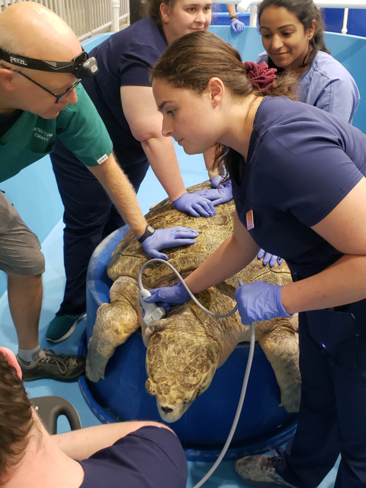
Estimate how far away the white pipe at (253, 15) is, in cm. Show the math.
Edges: (253, 5), (252, 26)
Physical size ≈ 21.8 cm
Size in pixels = √((253 − 252)² + (26 − 5)²) = 21 px
Focal length ≈ 410 px
Distance = focal length × physical size ÷ size in pixels = 410 × 21.8 ÷ 21 = 425.6 cm
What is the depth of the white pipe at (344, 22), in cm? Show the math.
Edges: (345, 7), (343, 34)
Physical size ≈ 29.7 cm
Size in pixels = √((345 − 343)² + (34 − 7)²) = 27 px
Distance = focal length × physical size ÷ size in pixels = 410 × 29.7 ÷ 27 = 451.0 cm
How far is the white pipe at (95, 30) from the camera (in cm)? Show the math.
Edges: (78, 40), (112, 23)
Physical size ≈ 43.1 cm
Size in pixels = √((112 − 78)² + (40 − 23)²) = 38 px
Distance = focal length × physical size ÷ size in pixels = 410 × 43.1 ÷ 38 = 465.0 cm
